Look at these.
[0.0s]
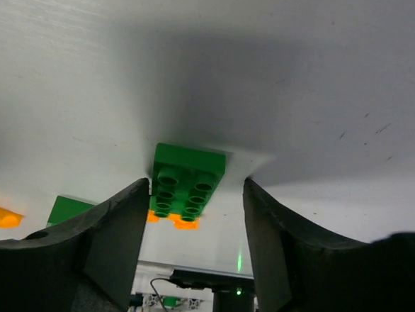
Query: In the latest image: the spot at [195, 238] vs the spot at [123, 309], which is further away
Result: the spot at [195, 238]
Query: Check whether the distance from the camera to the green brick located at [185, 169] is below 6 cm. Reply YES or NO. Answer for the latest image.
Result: NO
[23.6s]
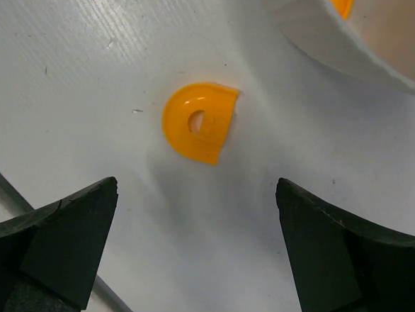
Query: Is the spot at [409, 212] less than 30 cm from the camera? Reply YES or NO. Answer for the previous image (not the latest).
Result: YES
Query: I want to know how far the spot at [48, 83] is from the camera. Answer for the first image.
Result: 9.4 cm
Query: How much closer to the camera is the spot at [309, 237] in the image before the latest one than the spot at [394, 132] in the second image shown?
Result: 10.1 cm
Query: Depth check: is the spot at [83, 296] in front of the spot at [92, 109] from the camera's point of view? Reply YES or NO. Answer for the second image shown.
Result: YES
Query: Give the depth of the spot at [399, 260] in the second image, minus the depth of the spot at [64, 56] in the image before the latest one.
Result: -2.9 cm
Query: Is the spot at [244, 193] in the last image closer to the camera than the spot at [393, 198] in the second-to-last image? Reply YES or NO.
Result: NO
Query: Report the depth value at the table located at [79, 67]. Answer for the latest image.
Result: 16.2 cm
